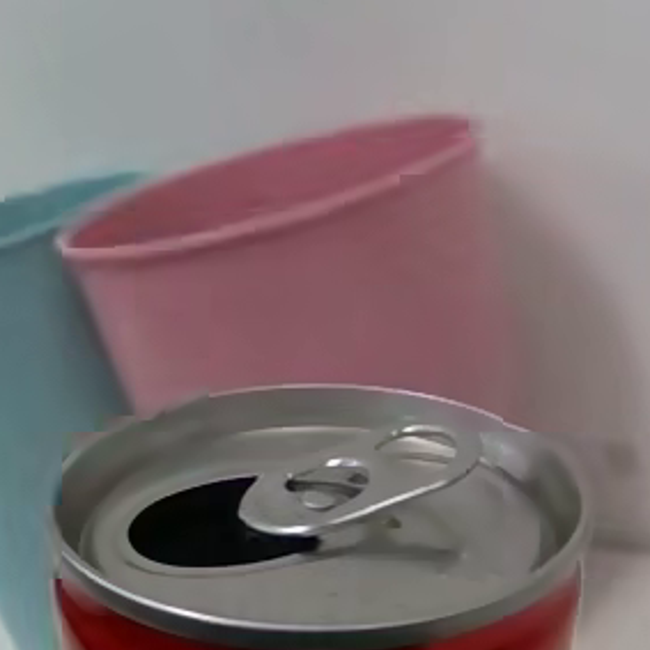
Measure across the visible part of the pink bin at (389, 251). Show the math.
True size ≈ 14.4 cm
Edges: (97, 322), (494, 259)
Apparent size = √((494 - 97)² + (322 - 259)²) = 402 px
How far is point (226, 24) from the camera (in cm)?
41.6
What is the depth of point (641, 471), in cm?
42.1
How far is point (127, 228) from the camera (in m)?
0.383
